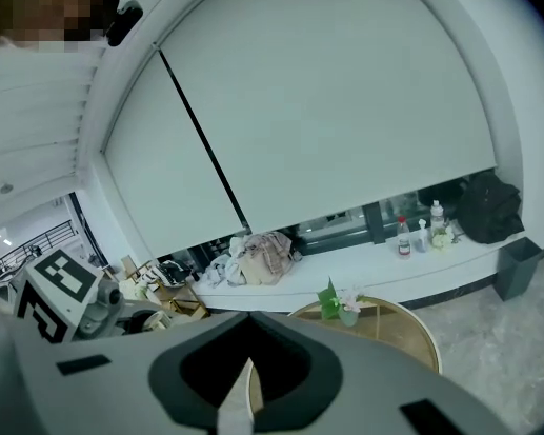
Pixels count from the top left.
<question>please estimate depth for the point at <234, 206>
Measure in cm.</question>
<answer>approx. 116 cm</answer>
<question>depth from camera for the point at <152, 152>
Measure in cm.</question>
<answer>approx. 122 cm</answer>
<question>Is the point at <127, 125> in front of the point at <107, 255>, as seen from the camera?</question>
<answer>yes</answer>
<question>the depth at the point at <154, 250>? Measure in cm.</question>
<answer>approx. 181 cm</answer>
